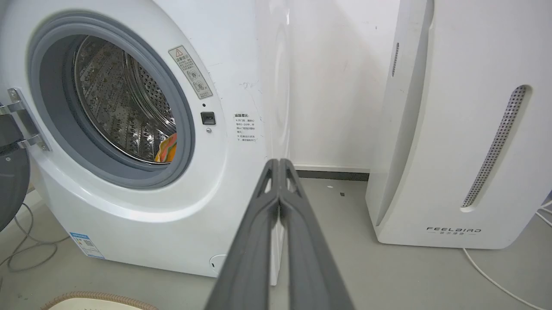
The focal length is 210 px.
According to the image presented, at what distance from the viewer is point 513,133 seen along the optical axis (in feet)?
1.342

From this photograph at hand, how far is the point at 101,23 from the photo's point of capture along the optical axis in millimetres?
304

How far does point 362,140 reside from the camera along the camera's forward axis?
0.856 m

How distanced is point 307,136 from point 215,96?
60.7 cm

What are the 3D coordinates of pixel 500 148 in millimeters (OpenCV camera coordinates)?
(483, -9, 435)

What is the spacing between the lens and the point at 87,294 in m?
0.420

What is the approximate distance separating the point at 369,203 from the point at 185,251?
60.0 centimetres

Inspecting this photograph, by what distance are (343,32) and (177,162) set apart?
64.6 centimetres

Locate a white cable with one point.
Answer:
[494, 283]

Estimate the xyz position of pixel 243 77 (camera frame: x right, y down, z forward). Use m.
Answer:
(-0.044, -0.104, 0.293)

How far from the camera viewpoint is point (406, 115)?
47.7cm

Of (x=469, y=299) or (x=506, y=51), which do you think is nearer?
(x=506, y=51)

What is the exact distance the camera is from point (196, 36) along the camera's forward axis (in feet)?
0.906

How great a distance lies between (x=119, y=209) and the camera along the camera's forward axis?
0.503 m

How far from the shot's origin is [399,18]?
49.3cm

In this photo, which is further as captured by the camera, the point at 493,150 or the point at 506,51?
the point at 493,150

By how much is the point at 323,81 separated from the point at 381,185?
411 mm

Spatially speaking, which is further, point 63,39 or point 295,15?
point 295,15
